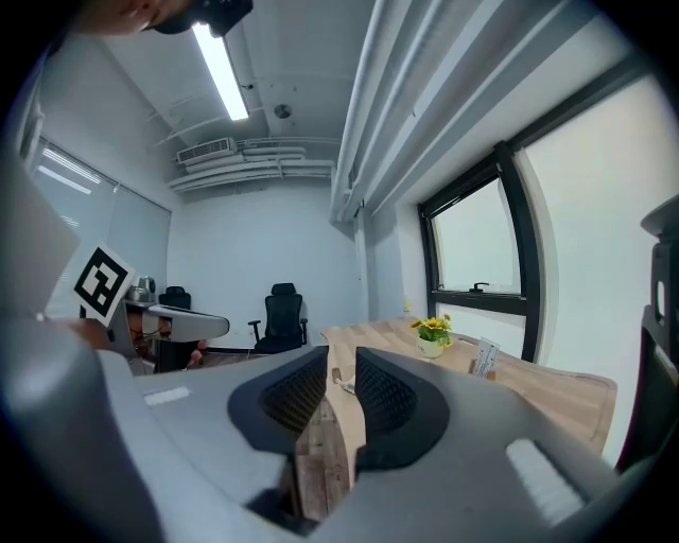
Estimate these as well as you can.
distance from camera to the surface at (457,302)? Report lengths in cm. About 106.2 cm from the camera.
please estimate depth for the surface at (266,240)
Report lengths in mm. Looks like 2291 mm.
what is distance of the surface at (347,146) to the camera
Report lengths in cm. Its depth is about 91.8 cm.
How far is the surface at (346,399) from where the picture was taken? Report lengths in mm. Close to 410 mm.
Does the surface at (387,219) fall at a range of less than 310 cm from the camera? yes
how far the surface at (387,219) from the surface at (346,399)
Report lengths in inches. Around 62.3 in.
